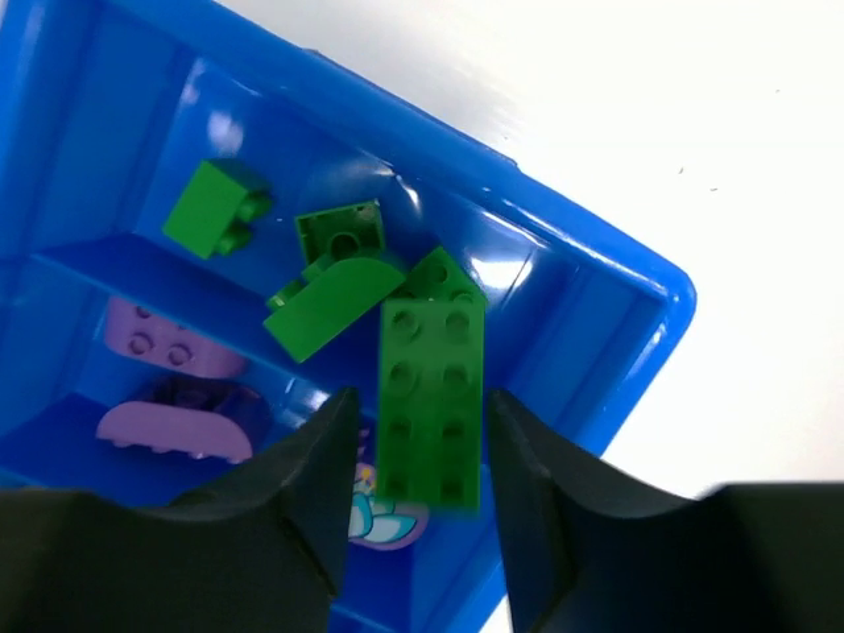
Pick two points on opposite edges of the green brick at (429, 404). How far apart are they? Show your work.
True size: about 5.9 cm
Opposite edges: (427, 504), (433, 301)
Size in pixels = sqrt((433 - 427)^2 + (504 - 301)^2) = 203 px
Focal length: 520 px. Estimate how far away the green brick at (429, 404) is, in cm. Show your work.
Distance = focal length * true size / size in pixels = 520 * 5.9 / 203 = 15.1 cm
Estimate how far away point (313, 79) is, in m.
0.132
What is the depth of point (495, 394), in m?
0.135
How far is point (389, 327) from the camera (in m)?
0.154
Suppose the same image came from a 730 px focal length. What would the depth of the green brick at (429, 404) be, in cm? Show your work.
Distance = focal length * true size / size in pixels = 730 * 5.9 / 203 = 21.2 cm
